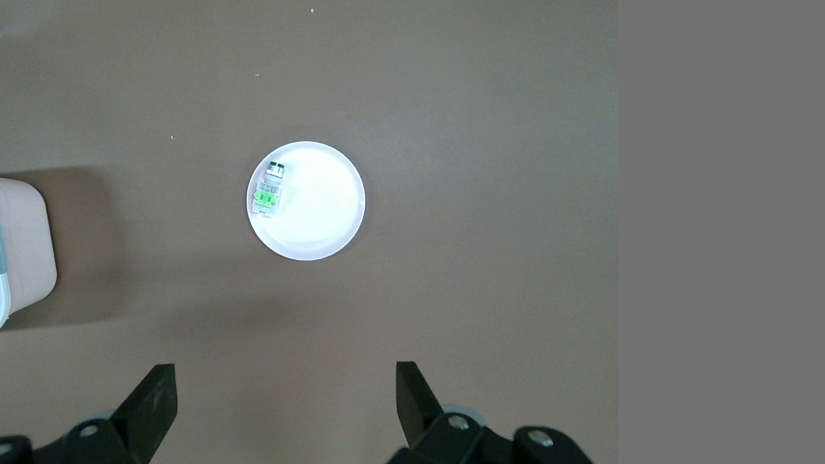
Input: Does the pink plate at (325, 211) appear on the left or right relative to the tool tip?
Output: right
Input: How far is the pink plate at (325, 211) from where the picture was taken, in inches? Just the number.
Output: 23.3
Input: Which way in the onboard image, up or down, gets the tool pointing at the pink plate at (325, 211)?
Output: up
